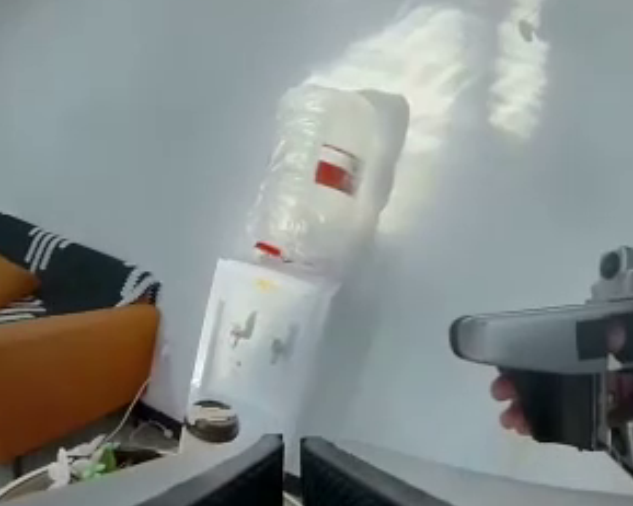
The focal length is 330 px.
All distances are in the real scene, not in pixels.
Q1. Can you estimate how far the point at (156, 176) is from the point at (456, 257)?
A1. Around 112.9 cm.

Q2. Can you estimate how far the point at (432, 147) is from the point at (136, 441)?
A2. Around 152.3 cm.

Q3. Can you estimate how far the point at (430, 314) is from the point at (568, 132)?
A3. Around 75.6 cm.

Q4. Let me know how far beyond the point at (430, 314) the point at (169, 42) sits along the viewing direction.
A4. My estimate is 24.1 cm.

